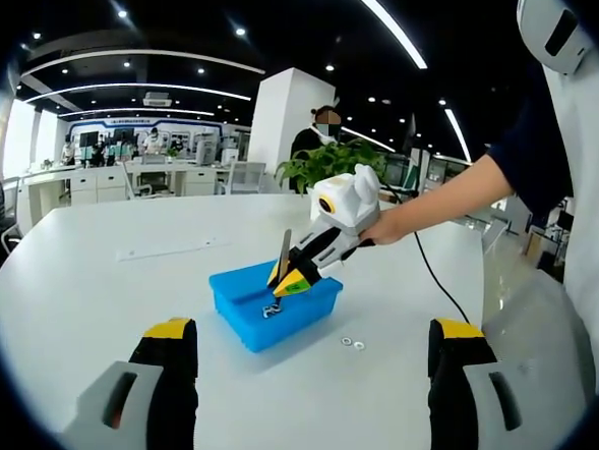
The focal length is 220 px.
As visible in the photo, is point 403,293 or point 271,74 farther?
point 271,74

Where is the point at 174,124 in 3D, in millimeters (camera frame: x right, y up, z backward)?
(-3562, 2802, -4833)

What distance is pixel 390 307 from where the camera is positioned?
34.3 centimetres

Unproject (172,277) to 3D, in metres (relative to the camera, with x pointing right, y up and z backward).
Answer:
(-0.235, -0.095, -0.337)

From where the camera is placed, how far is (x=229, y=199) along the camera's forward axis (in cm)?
103.5

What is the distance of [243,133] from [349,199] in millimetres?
6434

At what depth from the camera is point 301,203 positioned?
3.846ft

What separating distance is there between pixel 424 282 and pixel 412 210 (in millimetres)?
269

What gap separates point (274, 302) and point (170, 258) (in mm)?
255

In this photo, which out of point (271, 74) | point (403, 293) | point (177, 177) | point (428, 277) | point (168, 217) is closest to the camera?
point (403, 293)

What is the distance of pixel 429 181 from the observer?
501.7 cm

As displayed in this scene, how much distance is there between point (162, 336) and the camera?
0.07 meters

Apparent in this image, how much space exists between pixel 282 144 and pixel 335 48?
1.78 metres

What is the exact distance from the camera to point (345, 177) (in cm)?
26.4

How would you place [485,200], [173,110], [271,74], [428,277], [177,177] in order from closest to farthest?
[485,200], [428,277], [177,177], [271,74], [173,110]

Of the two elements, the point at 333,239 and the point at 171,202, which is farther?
the point at 171,202

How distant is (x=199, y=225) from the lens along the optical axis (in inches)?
24.37

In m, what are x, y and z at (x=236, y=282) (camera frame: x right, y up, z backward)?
(-0.098, -0.088, -0.314)

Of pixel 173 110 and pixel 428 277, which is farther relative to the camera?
pixel 173 110

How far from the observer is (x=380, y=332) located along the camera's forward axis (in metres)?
0.28

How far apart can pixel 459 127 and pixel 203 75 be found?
5.71m

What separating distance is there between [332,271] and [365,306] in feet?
0.45

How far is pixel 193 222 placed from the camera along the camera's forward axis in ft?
2.07
